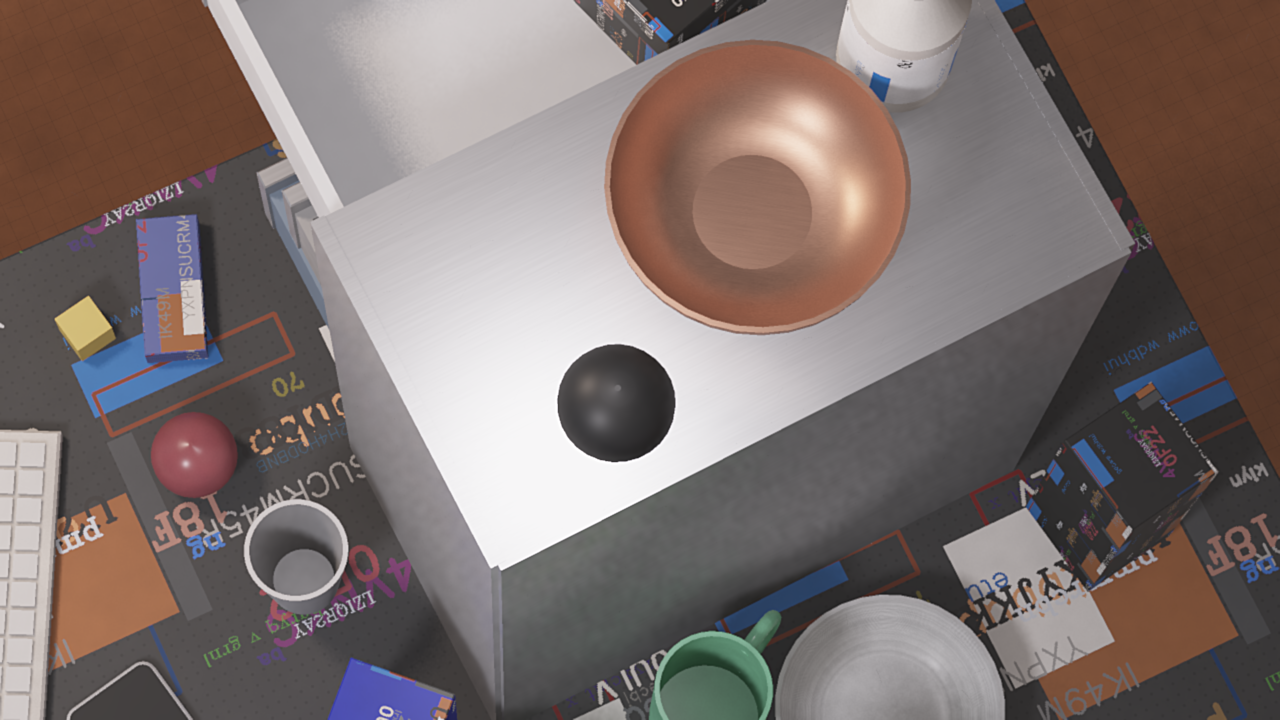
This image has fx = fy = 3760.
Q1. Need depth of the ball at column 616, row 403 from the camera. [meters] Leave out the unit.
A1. 1.96

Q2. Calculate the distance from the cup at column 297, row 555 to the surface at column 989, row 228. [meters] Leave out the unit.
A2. 0.65

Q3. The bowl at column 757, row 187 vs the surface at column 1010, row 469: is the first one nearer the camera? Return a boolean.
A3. true

